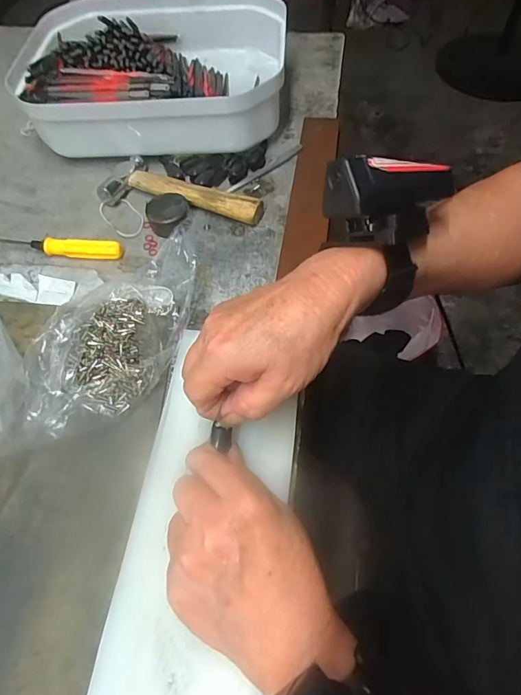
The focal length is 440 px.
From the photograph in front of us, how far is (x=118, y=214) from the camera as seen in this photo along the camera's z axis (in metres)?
0.422

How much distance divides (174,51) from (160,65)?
0.101 meters

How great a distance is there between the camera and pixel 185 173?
1.447 ft

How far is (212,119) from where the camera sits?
0.407 m

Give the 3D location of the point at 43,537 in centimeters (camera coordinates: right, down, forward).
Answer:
(-13.7, 12.0, 27.6)

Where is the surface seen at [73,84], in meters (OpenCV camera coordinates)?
(-0.191, -0.268, 0.444)

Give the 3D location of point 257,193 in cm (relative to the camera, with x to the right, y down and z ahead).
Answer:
(-0.3, -15.1, 42.8)

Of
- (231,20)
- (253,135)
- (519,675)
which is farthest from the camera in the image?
(231,20)

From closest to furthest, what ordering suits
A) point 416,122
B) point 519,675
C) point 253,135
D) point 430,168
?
1. point 519,675
2. point 430,168
3. point 253,135
4. point 416,122

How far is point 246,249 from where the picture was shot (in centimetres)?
39.0

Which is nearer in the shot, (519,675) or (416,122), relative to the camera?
(519,675)

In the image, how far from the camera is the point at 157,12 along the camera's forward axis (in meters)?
0.520

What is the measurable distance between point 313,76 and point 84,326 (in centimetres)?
42.1

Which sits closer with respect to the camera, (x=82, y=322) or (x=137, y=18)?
(x=82, y=322)

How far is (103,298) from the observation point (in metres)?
0.361

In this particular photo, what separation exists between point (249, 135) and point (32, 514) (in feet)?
1.228

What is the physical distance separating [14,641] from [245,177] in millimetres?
404

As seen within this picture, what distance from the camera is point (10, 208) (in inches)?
17.36

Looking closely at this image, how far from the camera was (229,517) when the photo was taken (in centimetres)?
21.1

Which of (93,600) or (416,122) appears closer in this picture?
(93,600)

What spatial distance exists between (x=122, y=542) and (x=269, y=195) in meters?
0.322

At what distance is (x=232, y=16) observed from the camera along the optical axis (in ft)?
1.697

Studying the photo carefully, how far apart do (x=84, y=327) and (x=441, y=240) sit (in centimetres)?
26.3
